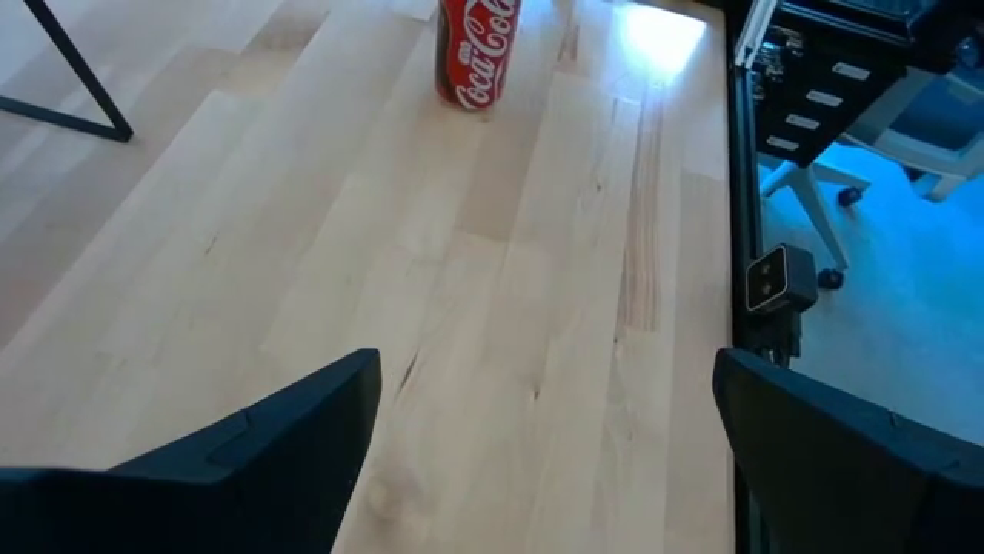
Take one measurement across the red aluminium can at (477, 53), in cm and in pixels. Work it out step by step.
Actual size ≈ 6.2 cm
Opposite edges: (437, 50), (509, 56)
Size in the image = sqrt((509 - 437)^2 + (56 - 50)^2) = 72 px
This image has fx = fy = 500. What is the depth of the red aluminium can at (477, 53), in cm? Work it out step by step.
Distance = focal length * actual size / size in the image = 500 * 6.2 / 72 = 43.1 cm
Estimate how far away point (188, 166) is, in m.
0.38
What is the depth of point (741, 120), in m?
0.52
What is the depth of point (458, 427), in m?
0.32
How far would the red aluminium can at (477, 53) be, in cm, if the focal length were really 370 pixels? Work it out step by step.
Distance = focal length * actual size / size in the image = 370 * 6.2 / 72 = 31.9 cm
